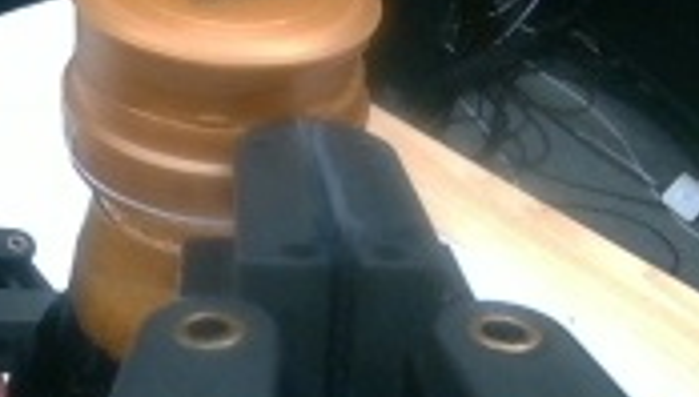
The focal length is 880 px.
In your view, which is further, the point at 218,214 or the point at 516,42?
the point at 516,42

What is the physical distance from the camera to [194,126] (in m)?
0.095

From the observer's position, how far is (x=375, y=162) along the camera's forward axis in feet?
0.310

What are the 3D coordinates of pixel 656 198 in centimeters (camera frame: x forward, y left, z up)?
(180.8, -59.4, 0.2)

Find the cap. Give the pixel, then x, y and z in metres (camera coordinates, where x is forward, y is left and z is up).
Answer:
(218,70), at (0.099, 0.015, 0.015)

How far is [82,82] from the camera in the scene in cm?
10.9

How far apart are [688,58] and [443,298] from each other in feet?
6.212

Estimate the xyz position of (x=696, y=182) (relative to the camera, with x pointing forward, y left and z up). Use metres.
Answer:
(1.762, -0.653, 0.032)

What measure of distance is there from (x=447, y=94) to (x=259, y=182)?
5.804ft

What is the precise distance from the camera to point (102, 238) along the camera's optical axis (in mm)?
109

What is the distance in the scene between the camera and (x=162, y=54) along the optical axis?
3.98 inches

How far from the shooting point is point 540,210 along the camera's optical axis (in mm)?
531

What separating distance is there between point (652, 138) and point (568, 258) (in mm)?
1508

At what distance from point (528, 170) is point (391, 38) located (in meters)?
0.410

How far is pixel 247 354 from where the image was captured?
0.223ft

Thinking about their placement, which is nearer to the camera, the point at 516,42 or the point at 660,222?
the point at 660,222

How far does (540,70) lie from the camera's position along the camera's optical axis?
211.3 centimetres

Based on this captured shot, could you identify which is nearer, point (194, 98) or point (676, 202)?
point (194, 98)
